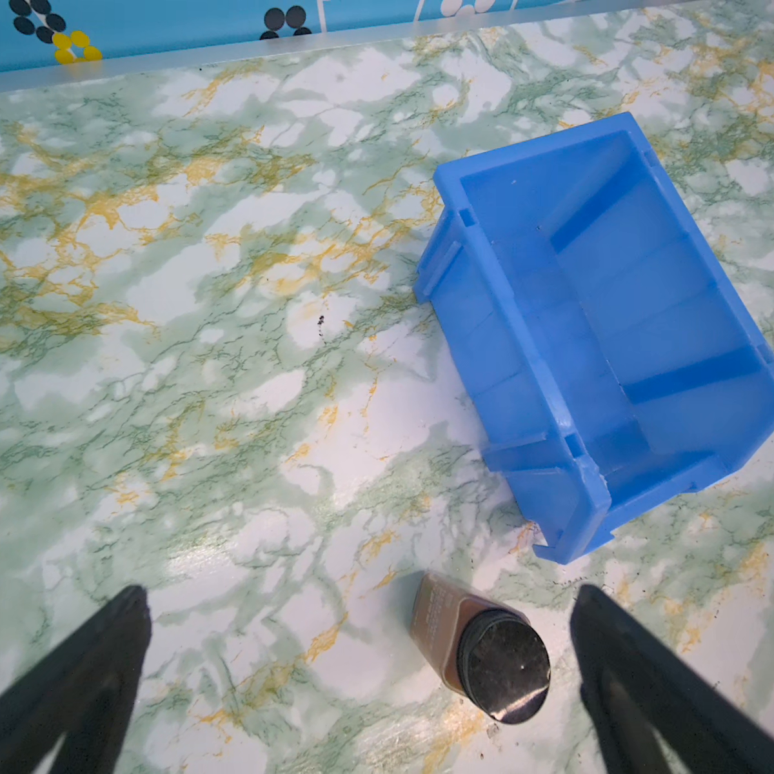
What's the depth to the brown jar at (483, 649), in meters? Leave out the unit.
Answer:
0.206
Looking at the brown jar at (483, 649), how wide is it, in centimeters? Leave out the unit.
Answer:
4.8
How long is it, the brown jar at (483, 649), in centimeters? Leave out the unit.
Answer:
8.8
